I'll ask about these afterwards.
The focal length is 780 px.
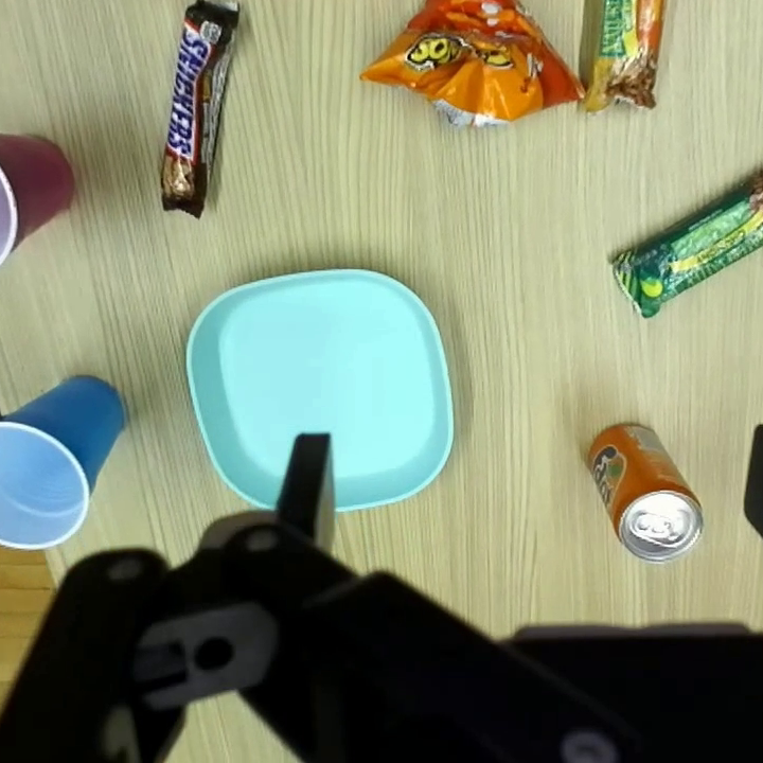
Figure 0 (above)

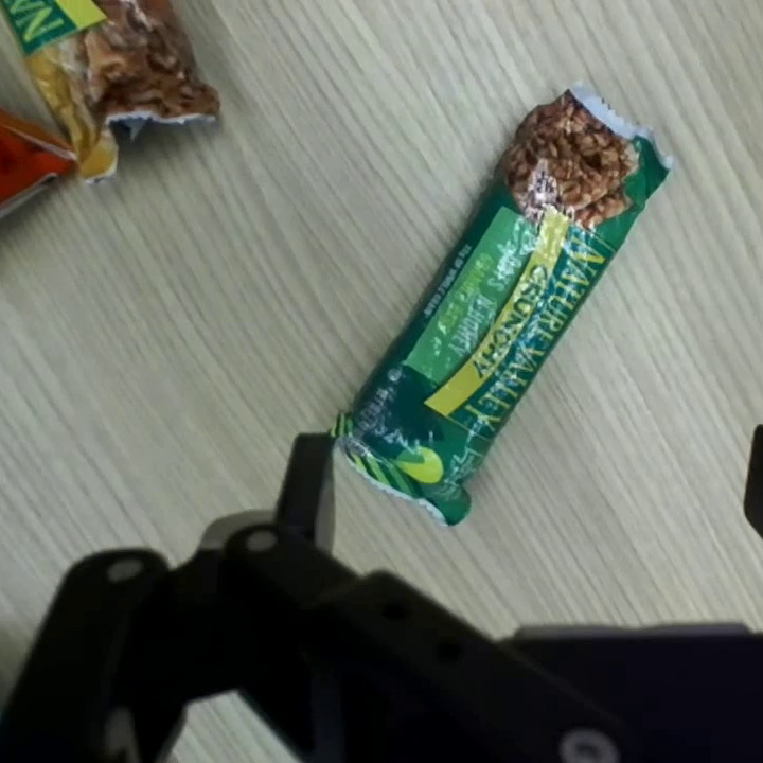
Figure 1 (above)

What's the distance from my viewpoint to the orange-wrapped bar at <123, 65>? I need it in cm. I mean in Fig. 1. 20.6cm
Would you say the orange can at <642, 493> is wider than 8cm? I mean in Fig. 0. no
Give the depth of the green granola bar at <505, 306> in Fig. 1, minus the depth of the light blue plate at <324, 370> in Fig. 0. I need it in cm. -36.2cm
